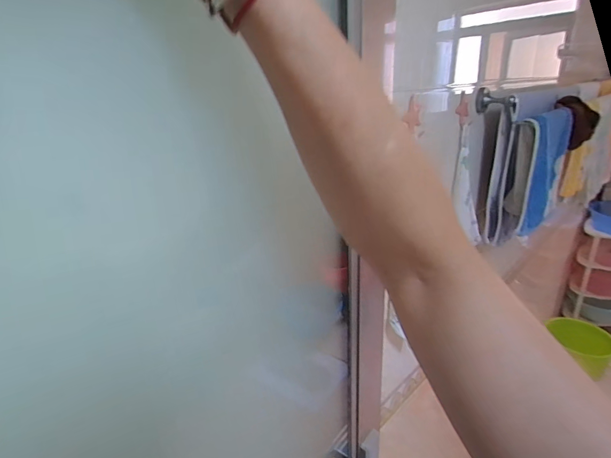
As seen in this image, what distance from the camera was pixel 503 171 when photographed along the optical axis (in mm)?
788

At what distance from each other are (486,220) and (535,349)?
693 mm

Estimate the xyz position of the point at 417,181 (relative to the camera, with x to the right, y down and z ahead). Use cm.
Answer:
(6.9, -3.0, 22.7)

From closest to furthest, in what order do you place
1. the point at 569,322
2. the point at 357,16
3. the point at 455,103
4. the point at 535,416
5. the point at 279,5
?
1. the point at 279,5
2. the point at 535,416
3. the point at 357,16
4. the point at 455,103
5. the point at 569,322

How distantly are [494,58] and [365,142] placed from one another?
2.473 metres

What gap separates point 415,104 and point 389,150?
1.314 feet

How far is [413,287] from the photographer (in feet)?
0.816

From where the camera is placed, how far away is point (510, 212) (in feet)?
2.719

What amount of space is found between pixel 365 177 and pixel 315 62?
2.74 inches

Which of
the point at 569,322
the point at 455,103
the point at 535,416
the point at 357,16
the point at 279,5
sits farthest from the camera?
the point at 569,322

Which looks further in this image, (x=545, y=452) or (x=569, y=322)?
(x=569, y=322)

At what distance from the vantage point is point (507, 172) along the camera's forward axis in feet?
2.568

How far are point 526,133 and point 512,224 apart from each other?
217 millimetres

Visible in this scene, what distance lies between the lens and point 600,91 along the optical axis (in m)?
1.119

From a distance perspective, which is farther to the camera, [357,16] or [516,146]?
[516,146]

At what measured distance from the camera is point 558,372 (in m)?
0.209

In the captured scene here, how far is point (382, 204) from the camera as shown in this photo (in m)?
0.224

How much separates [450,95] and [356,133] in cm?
56.5

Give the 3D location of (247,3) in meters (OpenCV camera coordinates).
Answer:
(-0.028, -0.108, 0.176)

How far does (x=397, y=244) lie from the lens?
0.237 m

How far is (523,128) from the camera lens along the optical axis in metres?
0.718

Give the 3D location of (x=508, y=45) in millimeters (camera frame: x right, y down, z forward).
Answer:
(1205, -1091, 2173)
